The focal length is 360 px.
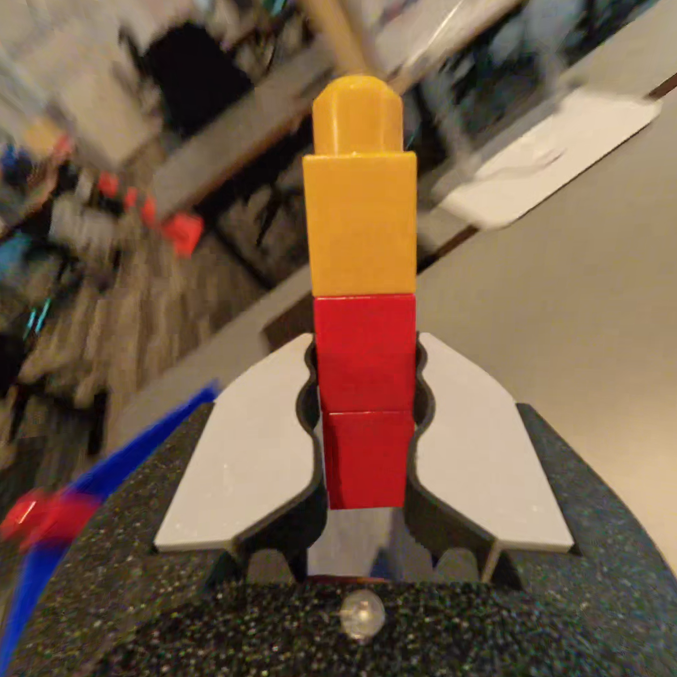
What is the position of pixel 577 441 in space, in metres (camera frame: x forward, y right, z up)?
(0.251, 0.180, -0.078)

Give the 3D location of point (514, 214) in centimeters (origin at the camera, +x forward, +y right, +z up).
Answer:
(42.3, 20.9, 14.2)

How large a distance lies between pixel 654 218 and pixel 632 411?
0.206 m

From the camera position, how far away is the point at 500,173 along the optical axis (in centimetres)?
47.9

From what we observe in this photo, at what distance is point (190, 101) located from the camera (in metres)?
2.578

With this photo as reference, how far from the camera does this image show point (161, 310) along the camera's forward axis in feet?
9.186

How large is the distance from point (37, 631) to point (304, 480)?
43mm

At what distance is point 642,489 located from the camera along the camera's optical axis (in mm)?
214

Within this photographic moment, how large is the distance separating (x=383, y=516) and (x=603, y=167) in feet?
1.455

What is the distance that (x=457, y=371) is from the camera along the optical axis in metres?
0.105

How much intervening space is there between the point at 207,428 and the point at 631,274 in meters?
0.376

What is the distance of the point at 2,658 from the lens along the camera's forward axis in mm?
271

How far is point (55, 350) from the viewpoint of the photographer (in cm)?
339.2

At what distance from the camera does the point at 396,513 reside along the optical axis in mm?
286

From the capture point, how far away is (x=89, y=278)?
4.182 m

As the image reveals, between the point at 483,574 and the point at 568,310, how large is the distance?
1.070 feet

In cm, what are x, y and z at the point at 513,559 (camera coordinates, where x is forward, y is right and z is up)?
(5.6, 3.0, -3.8)

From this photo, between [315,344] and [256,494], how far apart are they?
0.059m
